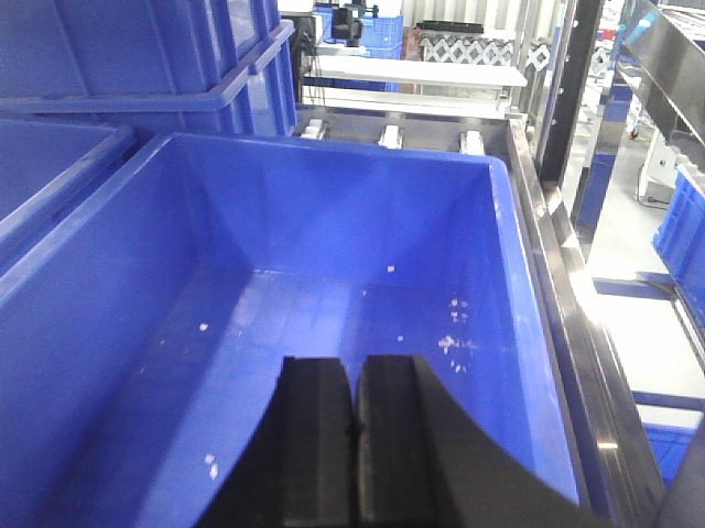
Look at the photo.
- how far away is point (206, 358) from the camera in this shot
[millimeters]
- 520 millimeters
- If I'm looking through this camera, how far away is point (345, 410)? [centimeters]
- 9.5 centimeters
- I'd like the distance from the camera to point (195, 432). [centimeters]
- 45.3 centimeters
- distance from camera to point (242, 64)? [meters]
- 0.634 meters
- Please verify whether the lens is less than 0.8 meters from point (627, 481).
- yes
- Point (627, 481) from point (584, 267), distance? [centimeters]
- 28.6 centimeters
